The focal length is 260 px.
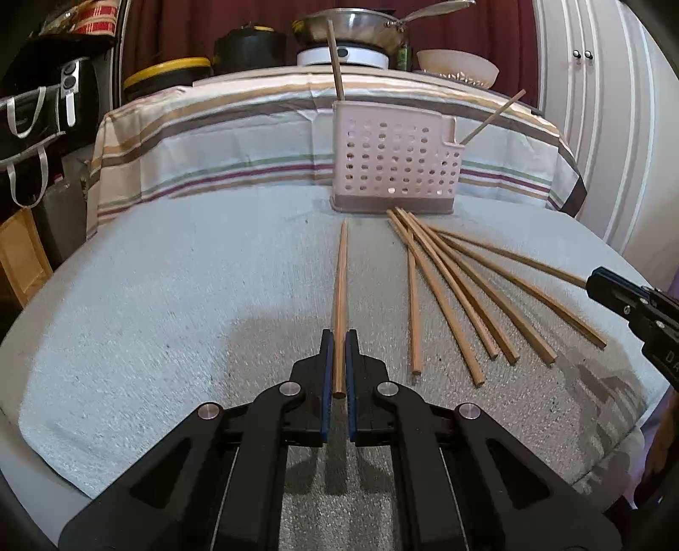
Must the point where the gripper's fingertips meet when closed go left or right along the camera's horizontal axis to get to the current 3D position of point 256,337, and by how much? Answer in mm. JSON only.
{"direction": "left", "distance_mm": 55}

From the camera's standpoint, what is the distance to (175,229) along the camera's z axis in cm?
29.6

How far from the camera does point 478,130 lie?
287 mm

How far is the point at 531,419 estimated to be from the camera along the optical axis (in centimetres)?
10.8

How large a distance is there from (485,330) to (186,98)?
2.120 feet

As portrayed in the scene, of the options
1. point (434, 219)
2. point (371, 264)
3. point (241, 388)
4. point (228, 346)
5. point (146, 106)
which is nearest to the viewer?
point (241, 388)

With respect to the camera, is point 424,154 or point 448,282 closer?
point 448,282

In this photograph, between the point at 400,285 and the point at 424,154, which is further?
the point at 424,154

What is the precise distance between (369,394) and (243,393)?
84mm

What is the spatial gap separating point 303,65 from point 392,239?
57.1cm

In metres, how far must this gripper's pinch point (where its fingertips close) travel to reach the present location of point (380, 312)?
0.064

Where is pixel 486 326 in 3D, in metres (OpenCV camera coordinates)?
(0.111, 0.040, 0.174)

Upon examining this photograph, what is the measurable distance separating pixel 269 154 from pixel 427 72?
473 mm

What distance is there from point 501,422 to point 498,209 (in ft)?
1.315

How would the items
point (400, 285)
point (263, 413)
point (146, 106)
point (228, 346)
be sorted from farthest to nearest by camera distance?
point (146, 106), point (400, 285), point (228, 346), point (263, 413)

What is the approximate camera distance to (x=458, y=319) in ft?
0.593

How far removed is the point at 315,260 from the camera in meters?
0.240

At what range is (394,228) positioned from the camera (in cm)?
30.4

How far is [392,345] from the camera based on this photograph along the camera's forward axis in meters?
0.162

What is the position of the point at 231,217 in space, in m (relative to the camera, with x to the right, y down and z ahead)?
(-0.144, -0.075, 0.321)

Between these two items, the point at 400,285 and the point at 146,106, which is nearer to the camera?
the point at 400,285

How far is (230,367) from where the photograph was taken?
141 mm

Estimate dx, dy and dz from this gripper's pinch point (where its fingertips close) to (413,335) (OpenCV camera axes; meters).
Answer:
(0.049, 0.006, 0.034)

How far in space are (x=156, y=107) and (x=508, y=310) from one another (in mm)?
735

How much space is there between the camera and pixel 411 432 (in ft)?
0.191

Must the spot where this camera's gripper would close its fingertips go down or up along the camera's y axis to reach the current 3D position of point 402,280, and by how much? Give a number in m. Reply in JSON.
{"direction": "up", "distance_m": 0.030}

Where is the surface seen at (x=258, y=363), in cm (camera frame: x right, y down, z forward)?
(-4.9, 5.4, 14.6)
